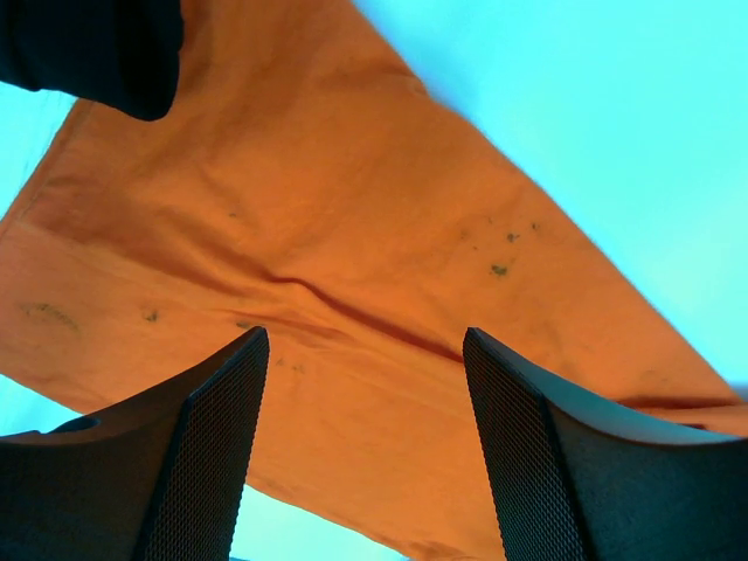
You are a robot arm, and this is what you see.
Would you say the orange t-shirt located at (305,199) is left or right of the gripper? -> Left
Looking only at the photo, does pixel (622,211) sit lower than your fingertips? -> No
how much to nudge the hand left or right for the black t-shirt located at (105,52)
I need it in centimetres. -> Left by 8.1 centimeters
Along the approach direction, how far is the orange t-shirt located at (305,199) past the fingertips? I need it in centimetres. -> 9.2 centimeters
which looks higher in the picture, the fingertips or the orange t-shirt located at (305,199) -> The orange t-shirt located at (305,199)
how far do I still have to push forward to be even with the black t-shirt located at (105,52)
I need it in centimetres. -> 6.6 centimeters
